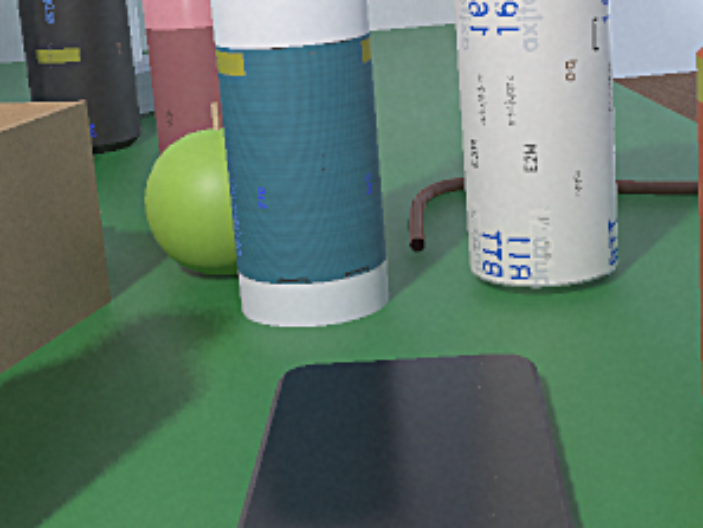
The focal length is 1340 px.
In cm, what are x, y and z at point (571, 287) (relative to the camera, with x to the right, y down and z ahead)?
(7.6, 0.8, 46.1)

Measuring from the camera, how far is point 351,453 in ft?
1.084

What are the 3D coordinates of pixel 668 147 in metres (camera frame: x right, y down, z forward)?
(0.161, -0.059, 0.675)

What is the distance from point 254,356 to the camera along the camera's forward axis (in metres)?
0.427

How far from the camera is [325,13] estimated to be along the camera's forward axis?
0.424m

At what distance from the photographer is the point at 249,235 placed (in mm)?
450

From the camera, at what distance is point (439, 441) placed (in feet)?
1.093

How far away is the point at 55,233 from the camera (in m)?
0.458

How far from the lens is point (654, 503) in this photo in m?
0.311

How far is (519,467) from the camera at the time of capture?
0.315 metres

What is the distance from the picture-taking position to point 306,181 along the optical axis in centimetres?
43.6
